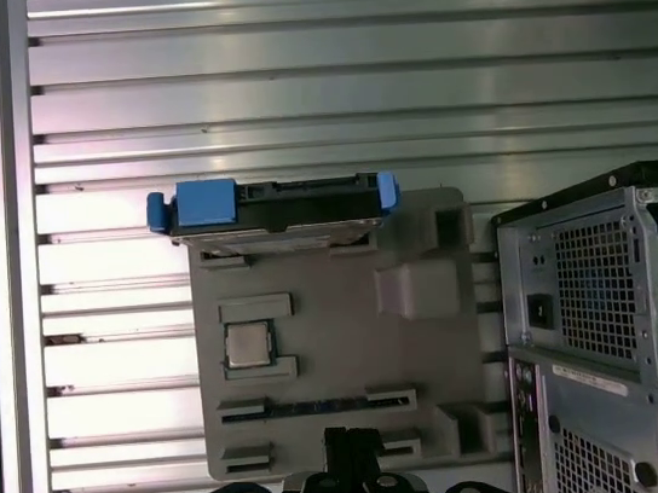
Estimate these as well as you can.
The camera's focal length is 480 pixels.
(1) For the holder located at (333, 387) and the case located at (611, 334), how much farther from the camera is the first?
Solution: approx. 99 mm
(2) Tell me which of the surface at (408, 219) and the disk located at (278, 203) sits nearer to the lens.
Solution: the disk located at (278, 203)
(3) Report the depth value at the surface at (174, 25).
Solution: approx. 390 mm
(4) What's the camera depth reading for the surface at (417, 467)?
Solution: approx. 369 mm
